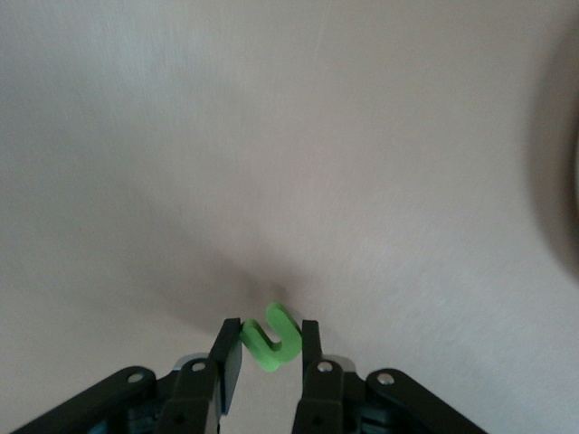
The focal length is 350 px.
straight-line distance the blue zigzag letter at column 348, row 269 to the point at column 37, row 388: No blue zigzag letter visible
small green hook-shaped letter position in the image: column 263, row 349
